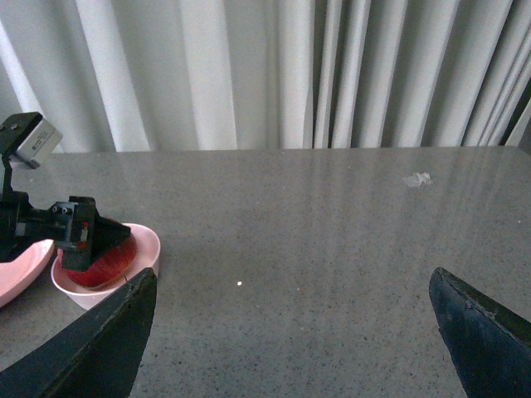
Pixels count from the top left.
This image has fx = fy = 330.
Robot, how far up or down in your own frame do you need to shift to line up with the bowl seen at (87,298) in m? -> 0.183 metres down
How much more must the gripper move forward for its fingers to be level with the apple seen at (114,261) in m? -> 0.223 metres
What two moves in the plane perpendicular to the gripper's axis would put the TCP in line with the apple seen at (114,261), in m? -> 0.186 metres to the left, 0.183 metres down
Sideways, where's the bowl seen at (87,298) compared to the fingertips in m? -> 0.191 metres to the left
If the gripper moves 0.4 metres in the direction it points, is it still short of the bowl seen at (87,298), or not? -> no
